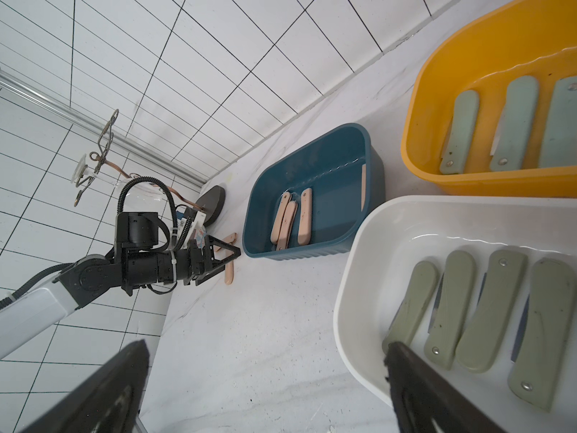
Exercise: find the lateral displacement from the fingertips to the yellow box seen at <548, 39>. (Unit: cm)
Right: 26.0 centimetres
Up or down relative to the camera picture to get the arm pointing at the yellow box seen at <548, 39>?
Up
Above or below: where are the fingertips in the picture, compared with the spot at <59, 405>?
Above
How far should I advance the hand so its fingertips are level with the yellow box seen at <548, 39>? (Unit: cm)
20.8 centimetres
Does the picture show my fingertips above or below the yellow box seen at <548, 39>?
Below
